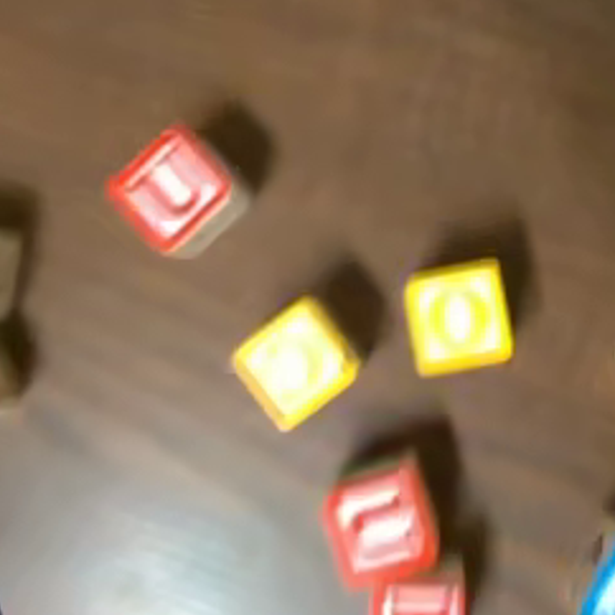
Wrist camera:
<question>Is the yellow cube at (458, 316) under 2in wide?</question>
<answer>yes</answer>
<question>Which lateral direction should the yellow cube at (458, 316) be displaced in so that it is horizontally centred in the frame, the camera remaining stationary?</question>
<answer>left</answer>
